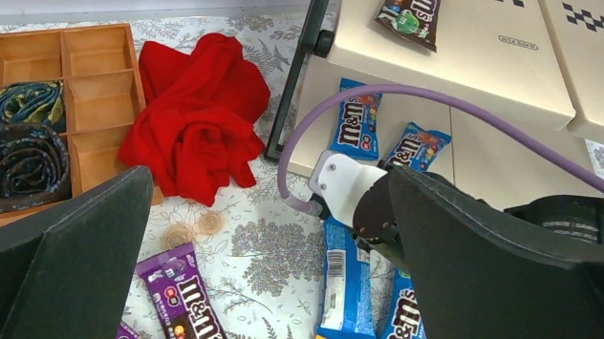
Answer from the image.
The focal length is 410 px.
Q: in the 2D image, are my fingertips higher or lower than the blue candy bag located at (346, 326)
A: Higher.
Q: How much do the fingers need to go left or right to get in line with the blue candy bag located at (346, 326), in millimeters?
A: 74 mm to the right.
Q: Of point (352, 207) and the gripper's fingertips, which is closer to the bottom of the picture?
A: Point (352, 207).
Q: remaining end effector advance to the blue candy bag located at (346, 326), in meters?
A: Roughly 0.028 m.
